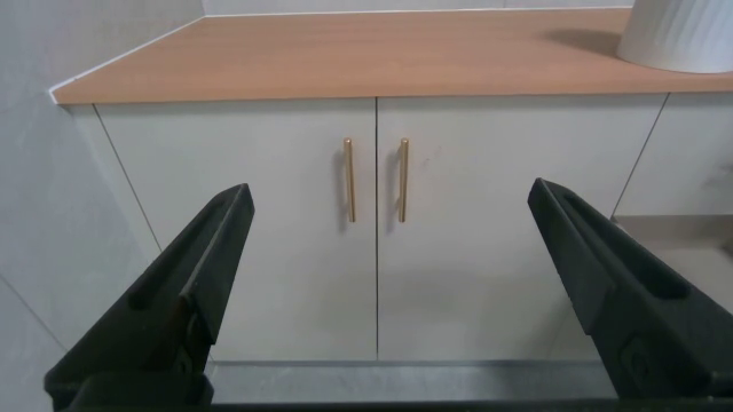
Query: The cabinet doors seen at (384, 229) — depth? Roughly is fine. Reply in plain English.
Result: 26 inches, roughly.
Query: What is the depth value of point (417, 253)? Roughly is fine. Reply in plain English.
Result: Around 27 inches.
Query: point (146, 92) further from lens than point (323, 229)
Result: No
